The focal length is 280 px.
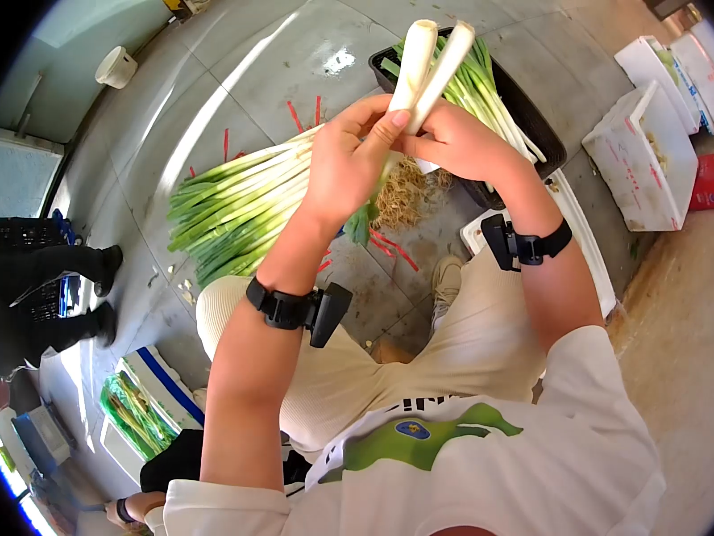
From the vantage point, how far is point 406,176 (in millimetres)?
726

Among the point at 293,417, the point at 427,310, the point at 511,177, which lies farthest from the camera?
the point at 427,310

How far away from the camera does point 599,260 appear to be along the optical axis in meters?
0.72

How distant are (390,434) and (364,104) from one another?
360 millimetres

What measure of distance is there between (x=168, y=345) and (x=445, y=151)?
3.534 ft

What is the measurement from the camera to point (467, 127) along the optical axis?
0.23 m

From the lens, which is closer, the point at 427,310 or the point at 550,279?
the point at 550,279

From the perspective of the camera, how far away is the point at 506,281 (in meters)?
0.37

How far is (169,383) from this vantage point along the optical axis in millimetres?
732

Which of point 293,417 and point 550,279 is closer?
point 550,279

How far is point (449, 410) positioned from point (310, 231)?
31.3cm

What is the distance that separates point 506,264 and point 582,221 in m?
0.72

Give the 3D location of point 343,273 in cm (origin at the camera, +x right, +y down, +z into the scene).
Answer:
(-4.0, 1.6, 80.4)

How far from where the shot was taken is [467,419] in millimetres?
267

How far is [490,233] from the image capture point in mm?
313

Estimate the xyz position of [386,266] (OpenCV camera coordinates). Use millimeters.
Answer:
(85, -4, 790)

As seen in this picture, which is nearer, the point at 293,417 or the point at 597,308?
the point at 597,308

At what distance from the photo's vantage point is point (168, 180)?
32.01 inches

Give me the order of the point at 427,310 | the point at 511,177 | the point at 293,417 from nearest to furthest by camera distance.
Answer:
the point at 511,177
the point at 293,417
the point at 427,310

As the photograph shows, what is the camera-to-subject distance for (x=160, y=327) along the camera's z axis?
0.84m

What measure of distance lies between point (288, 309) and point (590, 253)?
3.346 feet

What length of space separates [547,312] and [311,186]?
0.30 m

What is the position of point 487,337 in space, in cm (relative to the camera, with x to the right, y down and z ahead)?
(20.2, 10.7, 38.3)
